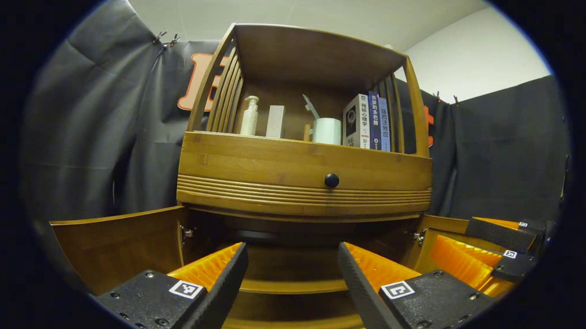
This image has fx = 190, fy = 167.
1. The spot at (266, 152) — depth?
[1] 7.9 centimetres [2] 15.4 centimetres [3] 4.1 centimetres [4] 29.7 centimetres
[4] 29.7 centimetres
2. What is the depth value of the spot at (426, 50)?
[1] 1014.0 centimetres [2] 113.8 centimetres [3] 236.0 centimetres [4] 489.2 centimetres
[2] 113.8 centimetres
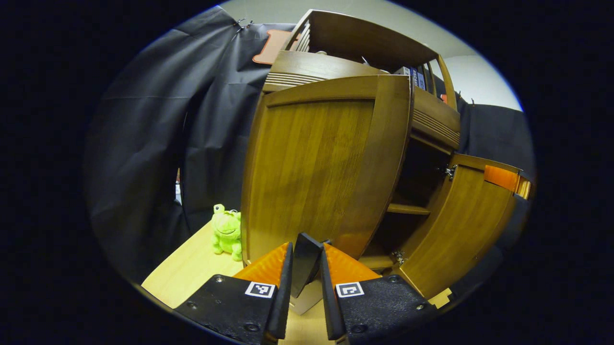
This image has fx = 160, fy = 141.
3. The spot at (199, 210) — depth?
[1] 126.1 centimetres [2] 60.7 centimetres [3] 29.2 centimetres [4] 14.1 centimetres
[2] 60.7 centimetres
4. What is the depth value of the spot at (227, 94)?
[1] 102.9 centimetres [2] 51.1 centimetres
[2] 51.1 centimetres
